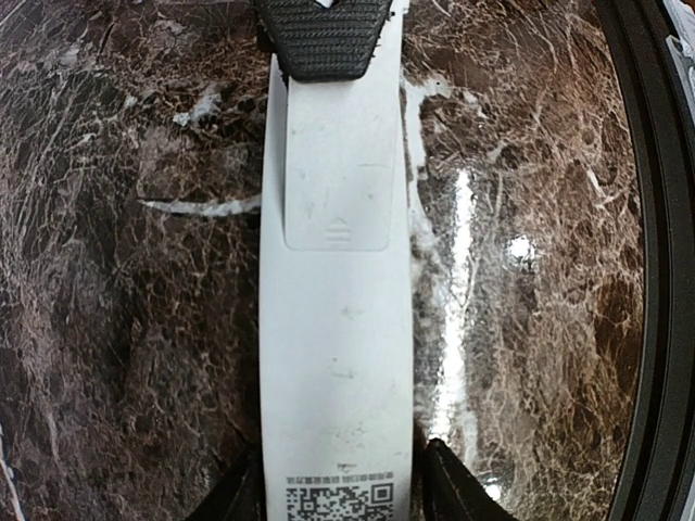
- how far do I still have to push forward to be even with the cover at (339, 162)
- 1.7 cm
- Please find the distance between the remote control at (339, 358) and the gripper's fingertips.
- 3.5 cm
- What horizontal-and-vertical displacement aligns the gripper with the cover at (339, 162)?
- Left by 0.2 cm / up by 7.5 cm
- How far apart are the jaw tips and the printed label at (339, 502)?
- 1.8 cm
